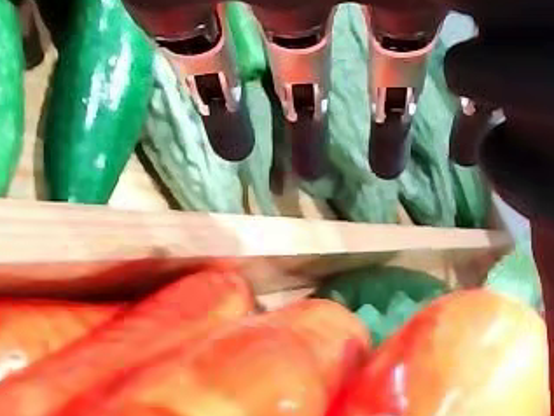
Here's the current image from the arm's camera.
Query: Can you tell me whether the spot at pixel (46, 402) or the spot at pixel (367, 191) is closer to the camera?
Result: the spot at pixel (46, 402)
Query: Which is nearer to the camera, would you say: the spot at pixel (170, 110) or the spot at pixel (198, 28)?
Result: the spot at pixel (198, 28)
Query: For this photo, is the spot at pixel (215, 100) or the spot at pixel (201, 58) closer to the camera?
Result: the spot at pixel (201, 58)
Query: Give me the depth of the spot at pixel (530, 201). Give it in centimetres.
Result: 6.3 centimetres
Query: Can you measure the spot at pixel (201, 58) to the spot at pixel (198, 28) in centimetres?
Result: 1.5 centimetres
